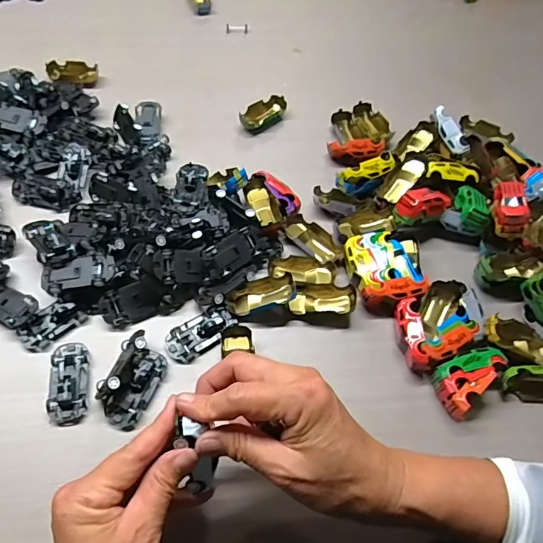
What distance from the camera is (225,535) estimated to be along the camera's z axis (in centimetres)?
32.5

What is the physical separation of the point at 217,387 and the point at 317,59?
0.522 m

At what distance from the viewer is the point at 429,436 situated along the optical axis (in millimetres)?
383

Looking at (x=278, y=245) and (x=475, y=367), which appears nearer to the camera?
(x=475, y=367)

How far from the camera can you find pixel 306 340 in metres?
0.419

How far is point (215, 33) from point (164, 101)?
16.3 cm

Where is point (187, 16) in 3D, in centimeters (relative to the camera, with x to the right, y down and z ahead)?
(-12.5, -37.7, 67.5)

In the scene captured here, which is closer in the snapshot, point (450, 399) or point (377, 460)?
point (377, 460)

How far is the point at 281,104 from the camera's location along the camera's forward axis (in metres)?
0.570

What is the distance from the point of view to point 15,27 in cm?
63.3

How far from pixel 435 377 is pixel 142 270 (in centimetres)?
26.7

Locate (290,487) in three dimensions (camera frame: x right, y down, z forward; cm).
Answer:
(1.0, 12.4, 26.0)

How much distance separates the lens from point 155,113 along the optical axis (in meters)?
0.535

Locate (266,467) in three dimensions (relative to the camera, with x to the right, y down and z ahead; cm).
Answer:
(-0.3, 11.5, 26.3)

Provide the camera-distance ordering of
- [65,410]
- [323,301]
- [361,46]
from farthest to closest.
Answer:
[361,46]
[323,301]
[65,410]

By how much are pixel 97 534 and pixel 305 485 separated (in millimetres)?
116

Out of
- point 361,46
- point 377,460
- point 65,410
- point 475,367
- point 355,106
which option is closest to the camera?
point 377,460

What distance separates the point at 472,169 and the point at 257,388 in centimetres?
40.8

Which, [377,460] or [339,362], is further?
[339,362]

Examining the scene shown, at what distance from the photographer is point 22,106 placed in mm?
496

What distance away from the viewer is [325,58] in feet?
2.138

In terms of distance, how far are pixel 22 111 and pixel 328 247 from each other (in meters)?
0.366

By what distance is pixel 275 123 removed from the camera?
0.576m
